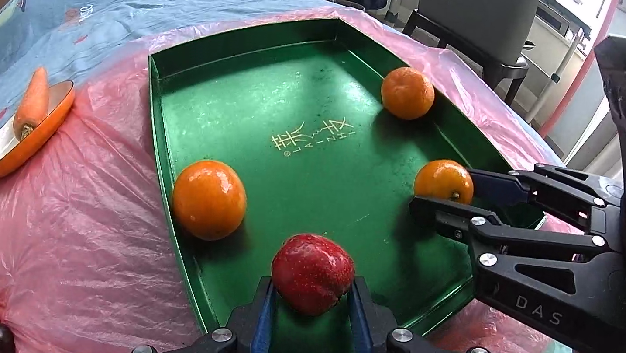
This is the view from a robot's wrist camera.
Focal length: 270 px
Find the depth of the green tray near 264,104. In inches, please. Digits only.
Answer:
8.0
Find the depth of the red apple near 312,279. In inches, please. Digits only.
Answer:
4.1
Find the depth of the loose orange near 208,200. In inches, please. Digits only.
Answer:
4.8
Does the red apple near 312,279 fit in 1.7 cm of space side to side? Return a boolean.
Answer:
False
